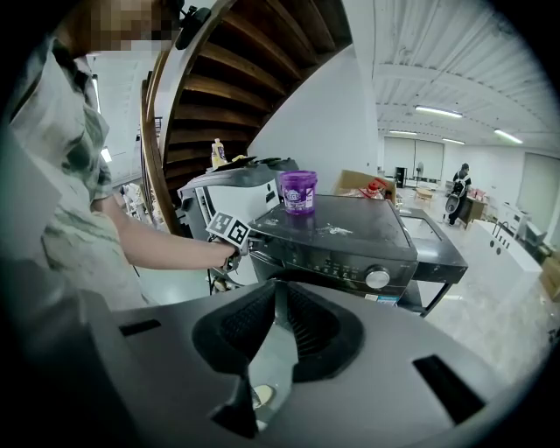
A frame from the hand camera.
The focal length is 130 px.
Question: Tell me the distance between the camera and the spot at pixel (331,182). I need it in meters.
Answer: around 1.70 meters

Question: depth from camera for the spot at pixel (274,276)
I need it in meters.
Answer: around 0.55 meters

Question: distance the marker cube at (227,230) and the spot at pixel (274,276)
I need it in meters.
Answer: around 0.35 meters

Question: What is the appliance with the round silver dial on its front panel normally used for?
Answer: Washing clothes

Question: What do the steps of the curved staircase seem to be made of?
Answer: They seem to be made of wood.

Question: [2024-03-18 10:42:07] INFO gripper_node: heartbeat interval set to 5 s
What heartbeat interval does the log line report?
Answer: 5 s

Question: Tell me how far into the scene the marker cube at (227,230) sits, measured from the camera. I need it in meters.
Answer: around 0.30 meters

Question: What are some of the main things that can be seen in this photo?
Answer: Washing machine, purple tub, staircase, people, marker cube

